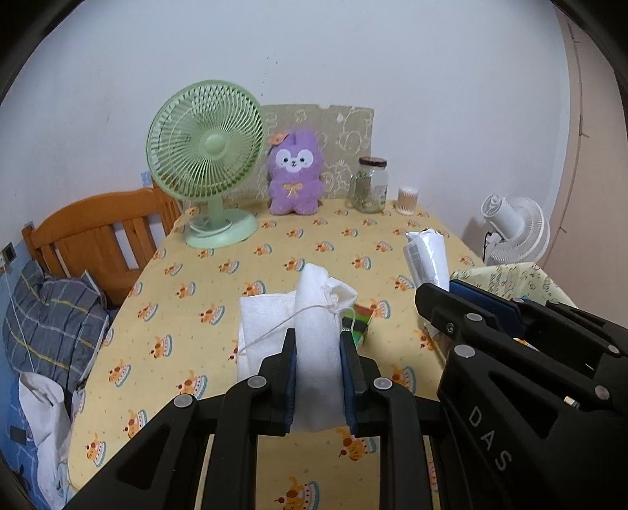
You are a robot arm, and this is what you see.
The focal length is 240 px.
How much is the distance from the green tissue pack at pixel (358, 319) to the white cloth pouch at pixel (318, 313)? Answer: Approximately 17.9cm.
Guess how far the white cloth pouch at pixel (318, 313) is from the lens. Answer: Approximately 11.4cm.
The spot at (178, 189) or the spot at (430, 217): which one is nearer the camera? Answer: The spot at (178, 189).
Give me the range from the camera to the green tissue pack at pixel (358, 319). Answer: Approximately 28.2cm.
What's the camera depth reading for the spot at (506, 295)? Answer: Approximately 27.1cm.
How much distance separates the camera from the spot at (314, 120)? Answer: Approximately 54.7cm.
Depth estimate for the spot at (324, 205), please. Answer: Approximately 64.0cm.
